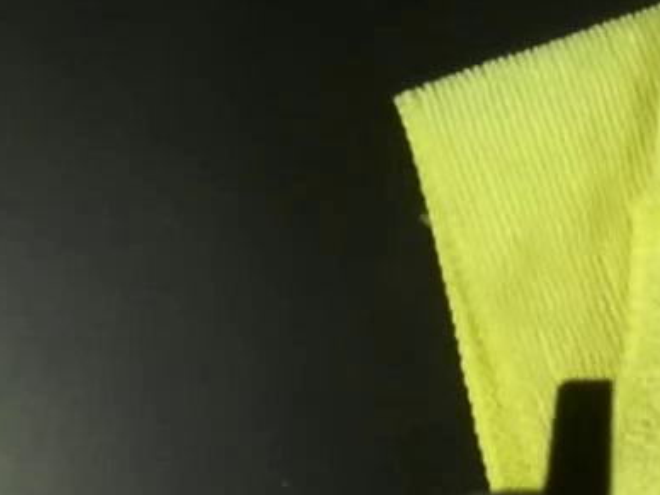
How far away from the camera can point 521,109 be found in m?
0.250

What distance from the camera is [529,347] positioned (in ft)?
0.817

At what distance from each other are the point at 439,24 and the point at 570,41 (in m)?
0.028

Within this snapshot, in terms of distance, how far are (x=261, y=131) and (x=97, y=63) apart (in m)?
0.037

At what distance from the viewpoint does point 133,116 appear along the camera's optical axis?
277mm

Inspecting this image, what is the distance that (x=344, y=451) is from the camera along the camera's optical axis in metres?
0.266

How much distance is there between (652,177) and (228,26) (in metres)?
0.095

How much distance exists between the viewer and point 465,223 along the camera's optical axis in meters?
0.254

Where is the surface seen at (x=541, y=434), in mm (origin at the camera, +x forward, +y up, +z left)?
(248, -38, -42)

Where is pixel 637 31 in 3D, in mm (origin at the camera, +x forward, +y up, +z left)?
(245, 44, -61)

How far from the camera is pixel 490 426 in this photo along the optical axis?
0.839 feet

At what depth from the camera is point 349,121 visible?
0.869ft

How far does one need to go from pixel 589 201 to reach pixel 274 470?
8.7 cm

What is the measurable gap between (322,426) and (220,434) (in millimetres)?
22

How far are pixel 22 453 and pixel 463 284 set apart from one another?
3.95 inches

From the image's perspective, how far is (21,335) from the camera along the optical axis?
284 mm

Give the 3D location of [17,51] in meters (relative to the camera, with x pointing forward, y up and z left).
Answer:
(0.284, 0.041, 0.063)

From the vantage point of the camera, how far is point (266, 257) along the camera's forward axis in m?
0.270
